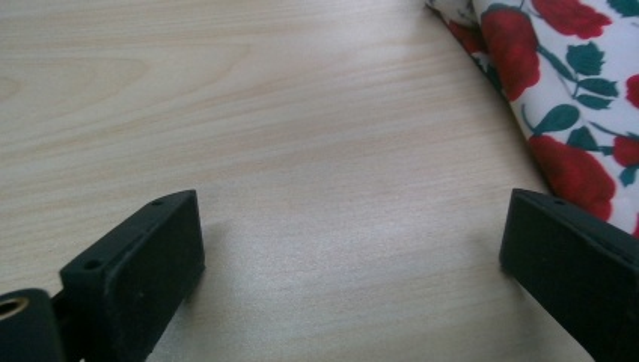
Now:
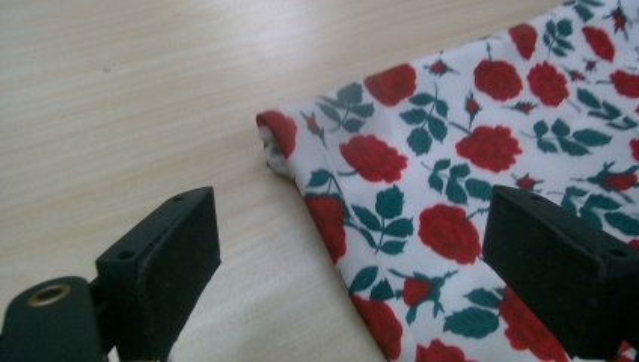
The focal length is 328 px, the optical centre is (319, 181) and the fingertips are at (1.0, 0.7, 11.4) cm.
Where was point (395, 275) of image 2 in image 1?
[599, 129]
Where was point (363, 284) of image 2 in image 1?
[559, 124]
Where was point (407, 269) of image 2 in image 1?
[617, 127]
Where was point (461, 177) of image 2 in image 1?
out of view
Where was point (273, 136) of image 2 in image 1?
out of view
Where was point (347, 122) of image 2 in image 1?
out of view
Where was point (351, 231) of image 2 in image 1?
[546, 62]
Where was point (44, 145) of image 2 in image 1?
out of view
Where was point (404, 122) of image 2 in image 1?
out of view
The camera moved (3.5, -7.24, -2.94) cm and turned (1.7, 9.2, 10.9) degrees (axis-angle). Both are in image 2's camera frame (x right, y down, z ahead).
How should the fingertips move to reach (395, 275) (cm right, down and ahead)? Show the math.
Match in image 1: (599, 129)
Lens distortion: small
With the camera's turn undone = (599, 129) rotated by (-1.7, -9.2, -10.9) degrees = (506, 102)
Shift in y = 102 - 275 = -173 px
Pixels from centre = 102 - 181 = -79 px
Depth = (focal length × move down - pixels from centre × move ahead) / shift = (328 × (-7.24) - (-79) × (-2.94)) / (-173) = (-2374.72 - 232.26) / (-173) = -2606.98 / (-173) = 15.1 cm
Right of the camera = (x - centre x) × depth / focal length = (395 - 319) × 15.1 / 328 = 3.5 cm
Down from the camera = (y - centre y) × depth / focal length = (275 - 181) × 15.1 / 328 = 4.3 cm
Offset = (right, down, depth) - fingertips = (3.5, 4.3, 15.1) - (1.0, 0.7, 11.4) = (2.5, 3.6, 3.7) cm
If I closed now, would that point be between the fingertips? no
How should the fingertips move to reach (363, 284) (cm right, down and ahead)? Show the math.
Match in image 1: (559, 124)
Lens distortion: small
With the camera's turn undone = (559, 124) rotated by (-1.7, -9.2, -10.9) degrees = (473, 103)
Shift in y = 103 - 284 = -181 px
Pixels from centre = 103 - 181 = -78 px
Depth = (focal length × move down - pixels from centre × move ahead) / shift = (328 × (-7.24) - (-78) × (-2.94)) / (-181) = (-2374.72 - 229.32) / (-181) = -2604.04 / (-181) = 14.4 cm
Right of the camera = (x - centre x) × depth / focal length = (363 - 319) × 14.4 / 328 = 1.9 cm
Down from the camera = (y - centre y) × depth / focal length = (284 - 181) × 14.4 / 328 = 4.5 cm
Offset = (right, down, depth) - fingertips = (1.9, 4.5, 14.4) - (1.0, 0.7, 11.4) = (0.9, 3.8, 3.0) cm
If I closed now, would that point be between the fingertips? no
